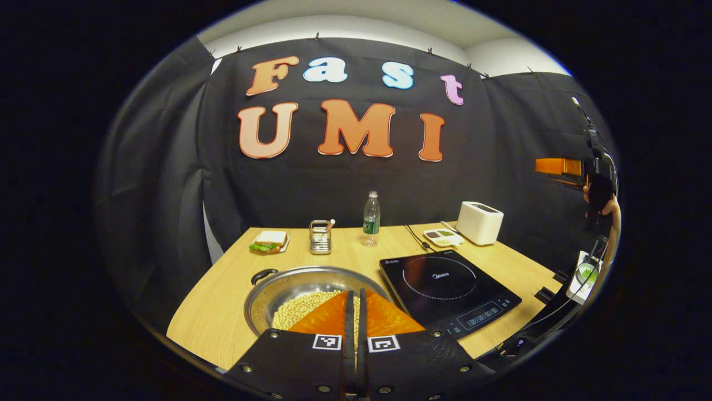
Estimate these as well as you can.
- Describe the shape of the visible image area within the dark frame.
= Roughly circular, with fisheye distortion
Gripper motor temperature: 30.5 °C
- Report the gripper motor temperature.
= The gripper motor temperature is 30.5 °C.
- How far back from the pot at [289, 281] is the spot at [326, 145] along the optical axis (cm)? Leave out the unit.
= 41.9
- Does the wooden desk at [356, 254] fall at a range of less than 43 cm from the camera?
= No.
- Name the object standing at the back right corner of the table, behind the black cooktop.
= It is a white toaster.
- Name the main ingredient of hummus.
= Chickpeas
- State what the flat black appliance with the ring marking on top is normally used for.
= Heating pans and cooking food
